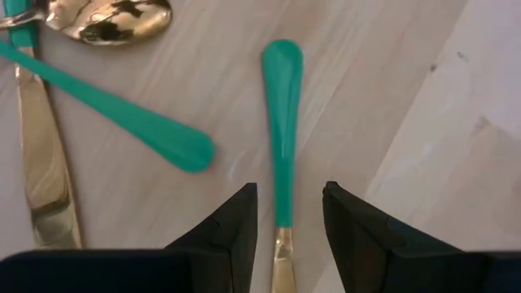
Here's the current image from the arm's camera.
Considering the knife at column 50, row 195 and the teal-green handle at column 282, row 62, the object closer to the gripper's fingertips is the teal-green handle.
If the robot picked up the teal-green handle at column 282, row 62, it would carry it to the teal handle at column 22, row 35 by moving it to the left in the frame.
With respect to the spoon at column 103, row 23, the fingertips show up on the right side of the frame.
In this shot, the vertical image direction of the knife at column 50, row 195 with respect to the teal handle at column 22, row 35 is down.
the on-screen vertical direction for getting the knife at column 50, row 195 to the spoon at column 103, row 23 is up
